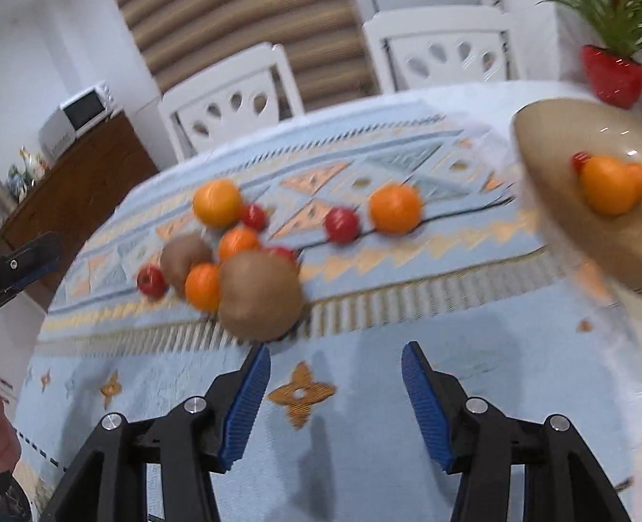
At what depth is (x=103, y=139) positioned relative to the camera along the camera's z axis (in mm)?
1257

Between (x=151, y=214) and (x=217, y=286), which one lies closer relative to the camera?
(x=217, y=286)

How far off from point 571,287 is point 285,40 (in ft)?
5.881

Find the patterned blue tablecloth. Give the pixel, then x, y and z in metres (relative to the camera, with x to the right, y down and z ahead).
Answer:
[382,390], at (0.034, 0.073, 0.155)

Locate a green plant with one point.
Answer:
(616, 76)

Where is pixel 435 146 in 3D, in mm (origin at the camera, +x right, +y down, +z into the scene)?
(123, -125, 291)

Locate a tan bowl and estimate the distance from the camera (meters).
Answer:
(575, 226), 0.135 meters

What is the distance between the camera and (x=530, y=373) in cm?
12.6

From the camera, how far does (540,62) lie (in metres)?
0.445

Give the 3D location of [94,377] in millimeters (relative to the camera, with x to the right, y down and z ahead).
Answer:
(-249, 122, 235)

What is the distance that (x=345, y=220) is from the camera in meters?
0.233

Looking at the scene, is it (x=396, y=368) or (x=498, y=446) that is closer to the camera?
(x=498, y=446)

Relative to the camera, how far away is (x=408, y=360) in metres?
0.109

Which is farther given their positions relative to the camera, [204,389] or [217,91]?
[217,91]

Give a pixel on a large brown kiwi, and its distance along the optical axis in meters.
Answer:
[261, 294], 0.180 meters

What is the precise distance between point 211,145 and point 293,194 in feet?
1.718

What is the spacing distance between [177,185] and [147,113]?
166.6 centimetres

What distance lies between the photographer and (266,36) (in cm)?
132.8

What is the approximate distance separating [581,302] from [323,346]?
0.177 metres

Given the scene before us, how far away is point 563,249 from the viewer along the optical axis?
0.166m

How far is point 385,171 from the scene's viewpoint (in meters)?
0.287

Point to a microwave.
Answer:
(76, 117)
